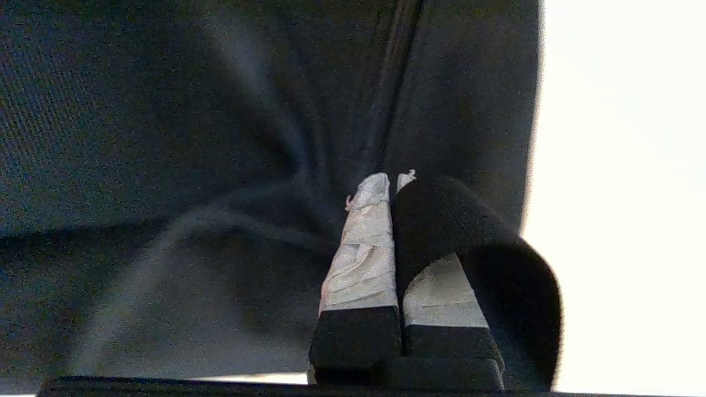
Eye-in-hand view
i need the depth for the surface at column 593, row 76
(in inches) Return JSON.
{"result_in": 11.5}
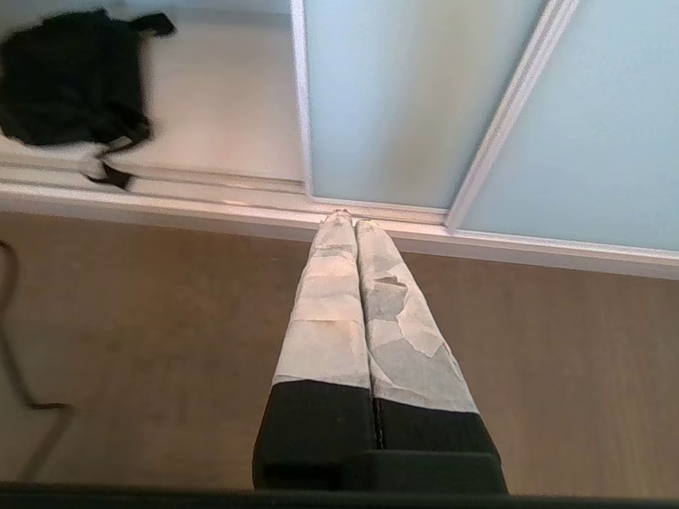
i need the depth for the bag located at column 67, row 78
(in inches) Return JSON.
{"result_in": 37.7}
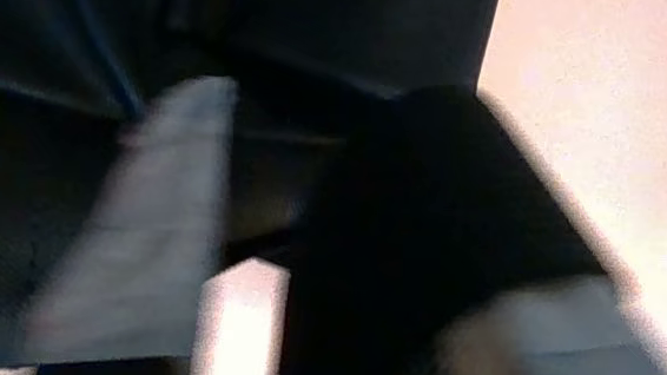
i need the depth for the surface at column 629, row 98
(in inches) Return JSON.
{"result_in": 13.9}
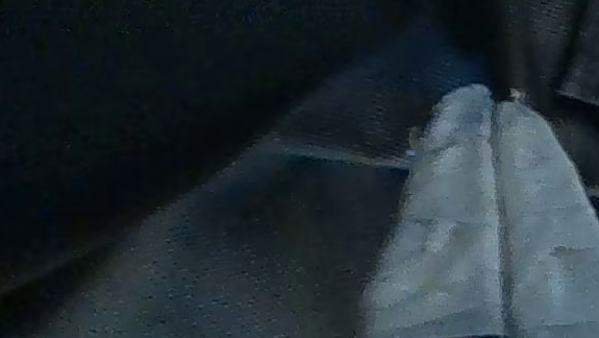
i need the depth for the surface at column 296, row 94
(in inches) Return JSON.
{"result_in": 6.6}
